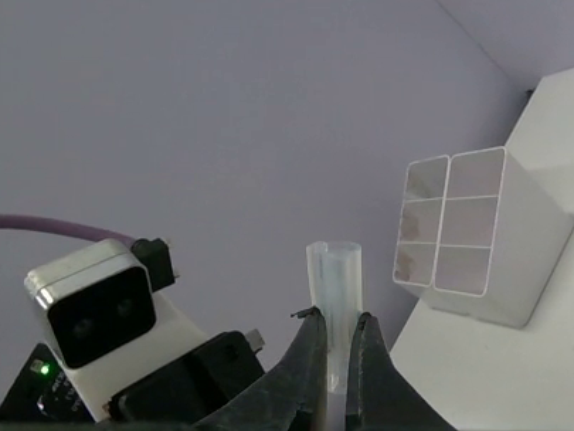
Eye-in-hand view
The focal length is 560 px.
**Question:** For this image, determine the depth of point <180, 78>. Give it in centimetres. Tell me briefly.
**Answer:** It's 71.5cm away.

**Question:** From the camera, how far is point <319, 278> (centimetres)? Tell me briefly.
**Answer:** Looks like 14.1cm.

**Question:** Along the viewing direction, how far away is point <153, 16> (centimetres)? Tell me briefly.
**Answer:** The camera is 70.7cm from point <153, 16>.

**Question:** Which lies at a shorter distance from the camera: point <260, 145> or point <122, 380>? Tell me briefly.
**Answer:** Closer: point <122, 380>

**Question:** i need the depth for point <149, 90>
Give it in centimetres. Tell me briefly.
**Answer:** 70.2cm from the camera.

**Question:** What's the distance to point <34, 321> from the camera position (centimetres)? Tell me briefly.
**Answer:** Point <34, 321> sits about 65.3cm away.

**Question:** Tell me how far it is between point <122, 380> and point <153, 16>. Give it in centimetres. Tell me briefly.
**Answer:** Close to 56.7cm.

